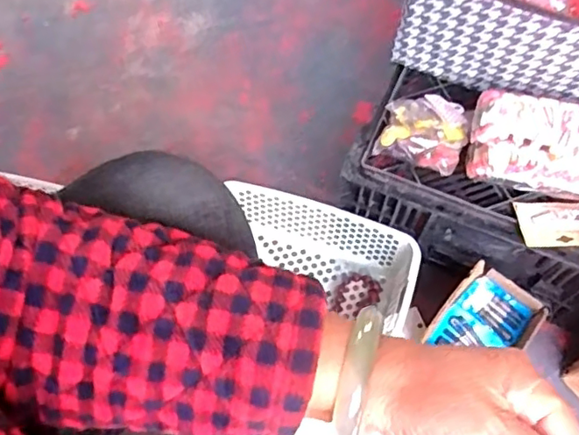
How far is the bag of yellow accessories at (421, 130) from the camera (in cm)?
68.5
